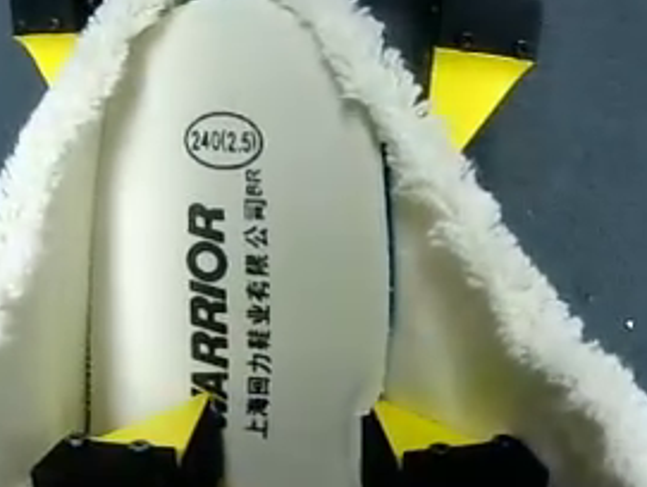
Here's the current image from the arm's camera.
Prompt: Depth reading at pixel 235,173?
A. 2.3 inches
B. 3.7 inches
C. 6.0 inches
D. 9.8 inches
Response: B.

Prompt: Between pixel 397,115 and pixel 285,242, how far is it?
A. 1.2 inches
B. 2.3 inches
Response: A.

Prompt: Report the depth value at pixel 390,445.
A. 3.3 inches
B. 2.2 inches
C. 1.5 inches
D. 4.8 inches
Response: A.

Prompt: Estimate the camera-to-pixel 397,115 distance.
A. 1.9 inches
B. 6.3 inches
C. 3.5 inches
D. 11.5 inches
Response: C.

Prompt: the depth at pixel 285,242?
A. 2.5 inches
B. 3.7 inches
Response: B.

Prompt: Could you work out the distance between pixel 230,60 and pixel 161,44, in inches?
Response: 0.6 inches

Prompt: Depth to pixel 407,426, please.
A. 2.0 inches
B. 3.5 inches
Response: B.

